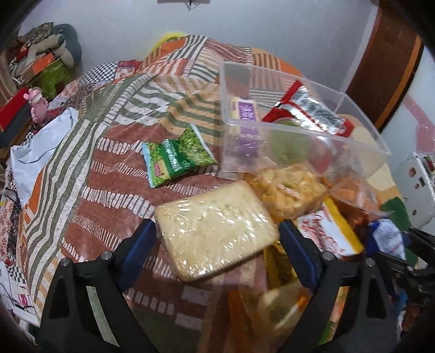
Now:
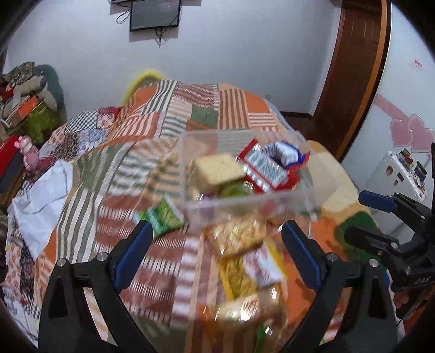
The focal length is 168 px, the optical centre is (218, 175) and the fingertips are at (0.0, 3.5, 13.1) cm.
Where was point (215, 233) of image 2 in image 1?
[264, 178]
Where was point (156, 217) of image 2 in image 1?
[175, 150]
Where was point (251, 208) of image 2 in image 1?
[302, 157]
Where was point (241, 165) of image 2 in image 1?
[287, 108]
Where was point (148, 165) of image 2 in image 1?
[172, 96]
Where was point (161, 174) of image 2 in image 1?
[187, 106]
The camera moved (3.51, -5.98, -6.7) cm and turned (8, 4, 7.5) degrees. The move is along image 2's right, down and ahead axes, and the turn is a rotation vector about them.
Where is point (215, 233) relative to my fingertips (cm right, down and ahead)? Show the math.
Match in image 1: (264, 178)
Lens distortion: small
Corrected for the turn = (264, 178) rotated by (-8, -4, -7.5) degrees = (254, 196)
Shift in x = 254 - 215 = 39 px
Pixels from centre = 254 - 218 = 36 px
Depth = (focal length × move right - pixels from centre × move ahead) / shift = (168 × 3.51 - 36 × (-6.7)) / 39 = (589.68 - (-241.2)) / 39 = 830.88 / 39 = 21.3 cm
Right of the camera ≈ -0.3 cm
Down from the camera ≈ 7.6 cm
Offset = (right, down, depth) - fingertips = (-0.3, 7.6, 21.3) - (0.0, 3.5, 13.1) = (-0.3, 4.1, 8.2) cm
Between the fingers? no
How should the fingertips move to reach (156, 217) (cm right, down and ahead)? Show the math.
Match in image 1: (175, 150)
Lens distortion: too large to triangulate
Estimated depth ≈ 23.6 cm
Right of the camera ≈ -9.3 cm
Down from the camera ≈ 6.3 cm
Offset = (right, down, depth) - fingertips = (-9.3, 6.3, 23.6) - (0.0, 3.5, 13.1) = (-9.3, 2.8, 10.5) cm
Between the fingers? no
